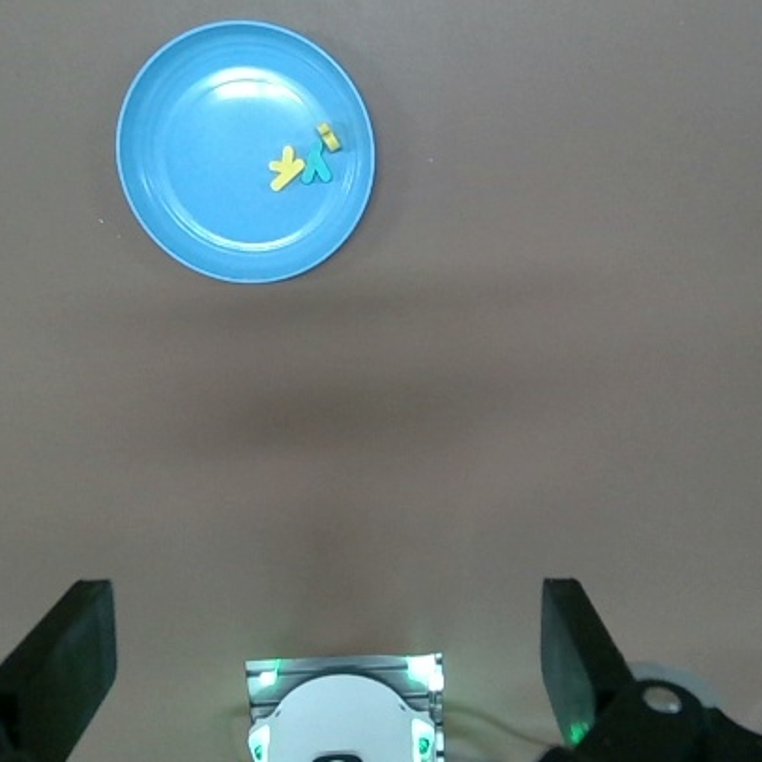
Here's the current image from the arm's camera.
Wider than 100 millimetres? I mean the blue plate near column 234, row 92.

yes

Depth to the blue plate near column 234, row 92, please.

56.2 centimetres

